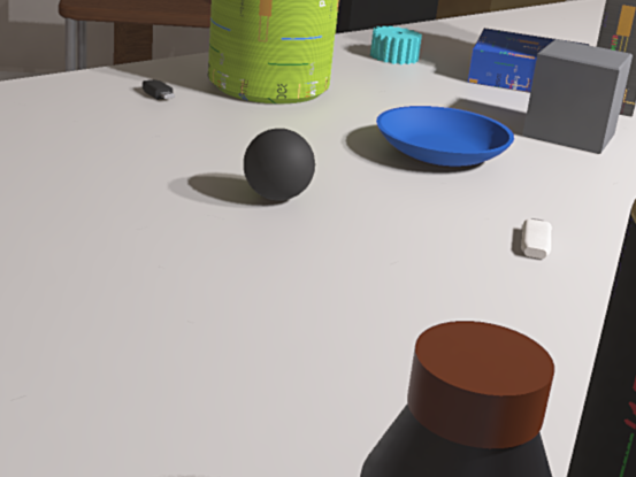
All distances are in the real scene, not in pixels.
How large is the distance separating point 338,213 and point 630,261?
0.32m

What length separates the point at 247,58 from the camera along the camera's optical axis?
0.72 metres

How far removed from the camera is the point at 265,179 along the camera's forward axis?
0.56m

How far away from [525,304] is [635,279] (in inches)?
9.27

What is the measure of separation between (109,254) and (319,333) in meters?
0.12

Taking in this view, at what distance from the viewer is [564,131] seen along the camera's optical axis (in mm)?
707

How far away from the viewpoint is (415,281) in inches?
19.98

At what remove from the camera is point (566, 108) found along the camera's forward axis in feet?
2.30

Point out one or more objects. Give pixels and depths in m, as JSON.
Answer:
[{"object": "block", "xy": [576, 95], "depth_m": 0.694}, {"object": "jar", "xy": [273, 28], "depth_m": 0.705}, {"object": "plug", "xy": [158, 89], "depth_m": 0.714}, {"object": "bowl", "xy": [444, 135], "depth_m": 0.695}]

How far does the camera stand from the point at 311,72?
2.394 ft

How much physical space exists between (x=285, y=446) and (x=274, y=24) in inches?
15.46

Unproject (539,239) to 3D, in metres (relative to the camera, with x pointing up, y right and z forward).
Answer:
(-0.001, 0.117, 0.548)

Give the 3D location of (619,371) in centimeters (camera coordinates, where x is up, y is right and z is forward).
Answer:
(-3.5, 7.8, 27.1)

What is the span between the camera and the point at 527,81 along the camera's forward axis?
81.6cm

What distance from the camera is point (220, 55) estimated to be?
730 millimetres
